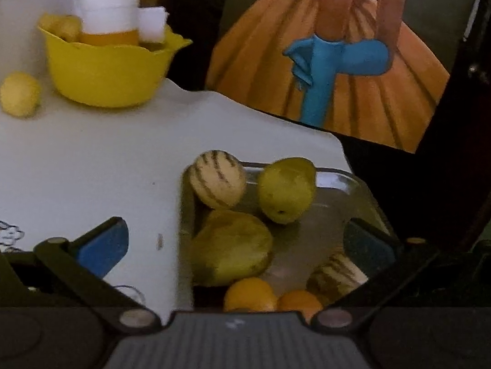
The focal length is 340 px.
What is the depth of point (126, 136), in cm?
38.9
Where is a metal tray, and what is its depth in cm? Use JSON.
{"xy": [306, 243], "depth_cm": 29.2}
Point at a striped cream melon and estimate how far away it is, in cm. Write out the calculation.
Position in the image: (216, 175)
Endpoints: (197, 158), (239, 200)
Apparent size = √((239 - 197)² + (200 - 158)²) = 59 px
Real size ≈ 5.4 cm
Distance = focal length × real size / apparent size = 340 × 5.4 / 59 = 31.1 cm
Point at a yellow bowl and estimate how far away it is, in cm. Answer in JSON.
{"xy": [113, 77], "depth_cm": 38.4}
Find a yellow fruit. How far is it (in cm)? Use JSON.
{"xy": [19, 93], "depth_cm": 33.5}
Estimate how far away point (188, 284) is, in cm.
21.4
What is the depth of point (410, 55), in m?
0.734
